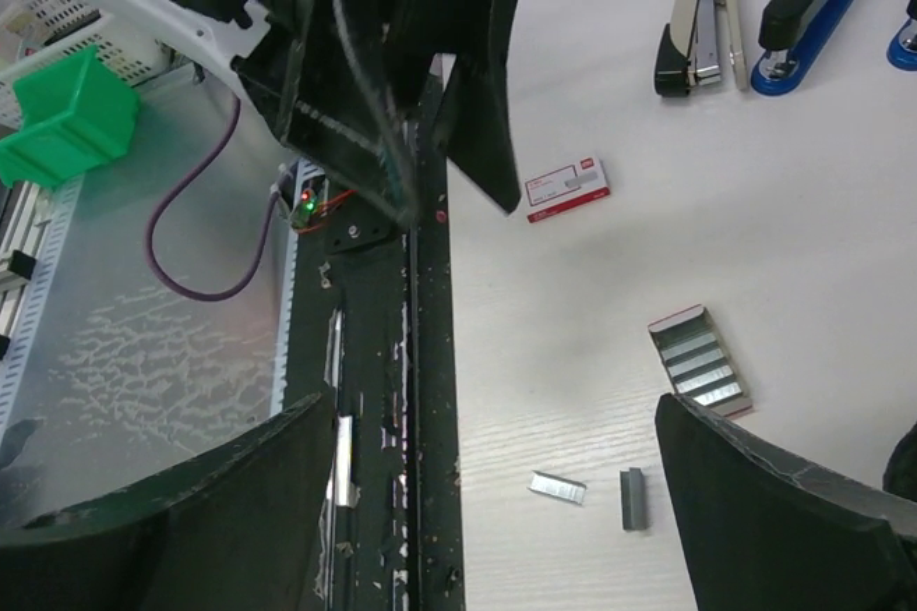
- the box at <571, 184> left-right relation to gripper: right
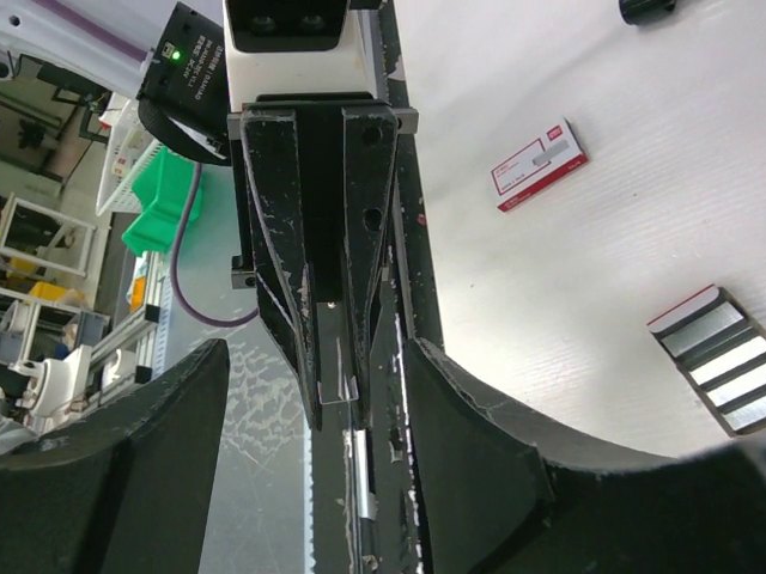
- the small white-and-red box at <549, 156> left-right relation to gripper: right
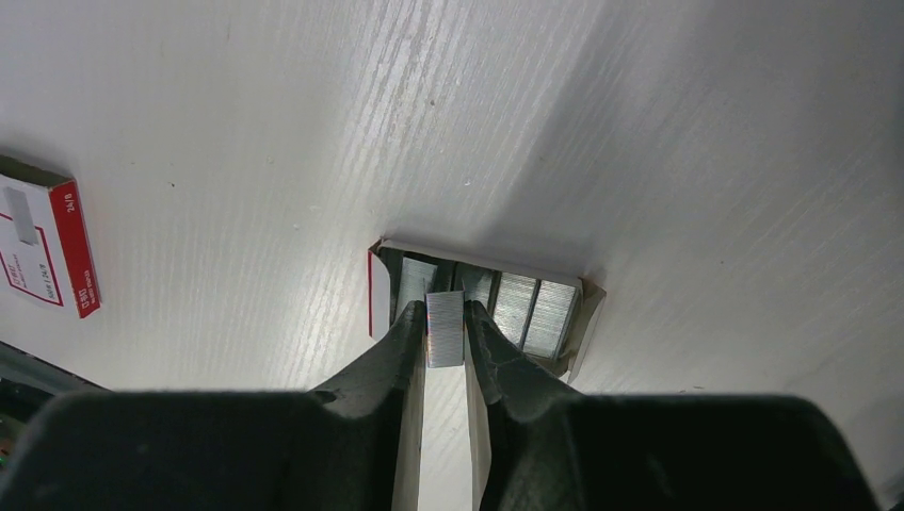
- the small box at <45, 254> left-right relation to gripper: left
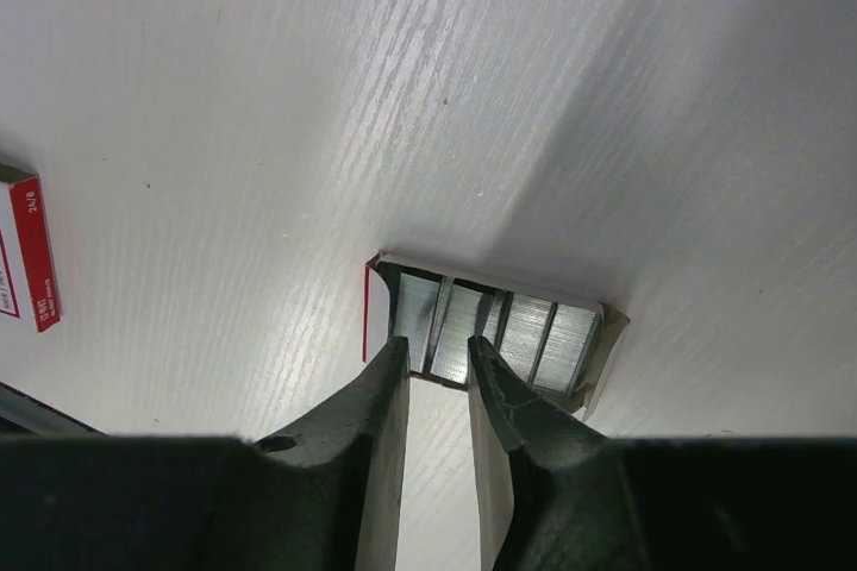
- the small box at <1, 278> left-right relation to gripper: left
